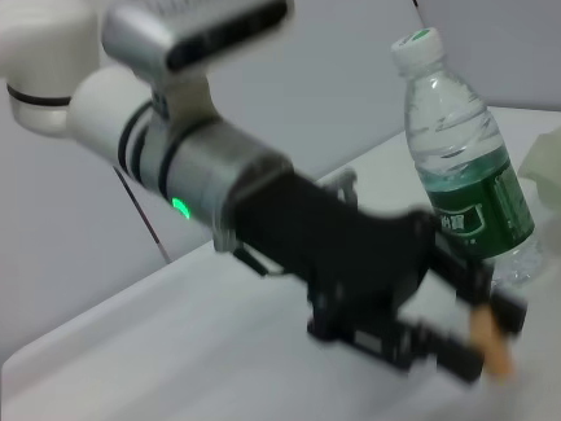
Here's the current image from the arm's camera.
<question>The tan block at 490,337 to the bottle at 464,162, how far?
A. 0.065 meters B. 0.138 meters C. 0.031 meters</question>
<answer>B.</answer>
<question>What's the camera's distance to pixel 303,121?
A. 0.436 meters B. 1.990 meters C. 0.931 meters D. 4.250 meters</question>
<answer>C.</answer>
<question>For the bottle at 464,162 and the tan block at 490,337, how much farther from the camera is the first?
A. 0.101 meters B. 0.025 meters C. 0.050 meters D. 0.012 meters</question>
<answer>A.</answer>
<question>Camera-wise, pixel 83,158 or pixel 473,178, which is closer?
A. pixel 473,178 B. pixel 83,158</question>
<answer>A.</answer>
